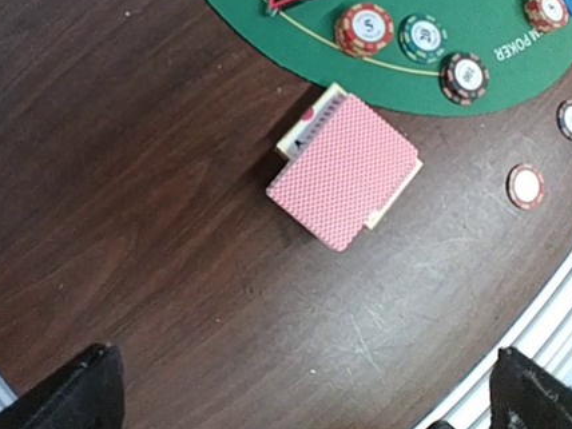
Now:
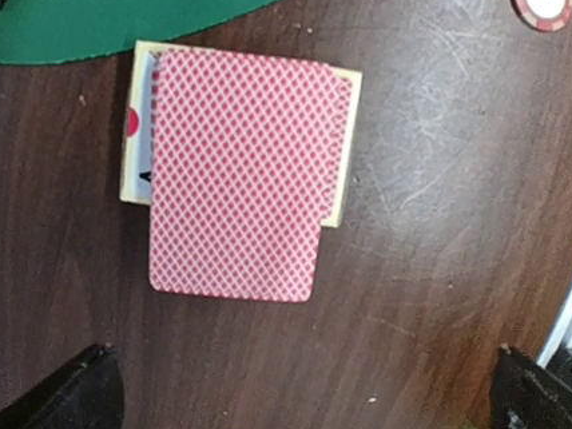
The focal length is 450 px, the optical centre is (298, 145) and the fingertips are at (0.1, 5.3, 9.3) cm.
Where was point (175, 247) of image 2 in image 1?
[292, 181]
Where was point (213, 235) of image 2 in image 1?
[315, 187]
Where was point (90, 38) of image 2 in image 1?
[304, 65]
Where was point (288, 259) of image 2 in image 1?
[344, 222]
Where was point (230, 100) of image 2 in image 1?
[363, 134]
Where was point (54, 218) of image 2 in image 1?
[216, 134]
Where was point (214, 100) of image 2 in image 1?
[356, 129]
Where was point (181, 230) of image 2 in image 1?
[301, 175]
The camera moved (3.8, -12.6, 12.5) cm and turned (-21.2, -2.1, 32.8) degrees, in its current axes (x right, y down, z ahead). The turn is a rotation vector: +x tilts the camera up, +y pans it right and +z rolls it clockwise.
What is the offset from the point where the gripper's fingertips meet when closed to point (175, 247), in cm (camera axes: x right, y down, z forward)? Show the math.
In image 1: (292, 181)
Lens distortion: small
With the camera's turn undone = (292, 181) rotated by (21.2, 2.1, -32.8) degrees = (281, 13)
Parallax in y = 13 - 247 = -234 px
Pixels from centre = 13 - 145 = -132 px
Depth = (focal length · move down - pixels from centre · move ahead) / parallax = (450 · (-12.6) - (-132) · 12.5) / (-234) = (-5670 - (-1650)) / (-234) = -4020 / (-234) = 17.2 cm
Right of the camera ≈ -4.9 cm
Down from the camera ≈ 4.1 cm
Offset = (right, down, depth) - fingertips = (-4.9, 4.1, 17.2) - (0.1, 5.3, 9.3) = (-5.0, -1.2, 7.9) cm
Between the fingers? no
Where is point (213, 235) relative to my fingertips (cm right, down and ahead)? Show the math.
In image 1: (315, 187)
Lens distortion: small
With the camera's turn undone = (315, 187) rotated by (21.2, 2.1, -32.8) degrees = (304, 5)
Parallax in y = 5 - 235 = -230 px
Pixels from centre = 5 - 145 = -140 px
Depth = (focal length · move down - pixels from centre · move ahead) / parallax = (450 · (-12.6) - (-140) · 12.5) / (-230) = (-5670 - (-1750)) / (-230) = -3920 / (-230) = 17.0 cm
Right of the camera = (x - centre x) · depth / focal length = (213 - 298) · 17.0 / 450 = -3.2 cm
Down from the camera = (y - centre y) · depth / focal length = (235 - 145) · 17.0 / 450 = 3.4 cm
Offset = (right, down, depth) - fingertips = (-3.2, 3.4, 17.0) - (0.1, 5.3, 9.3) = (-3.3, -1.9, 7.7) cm
Between the fingers? no
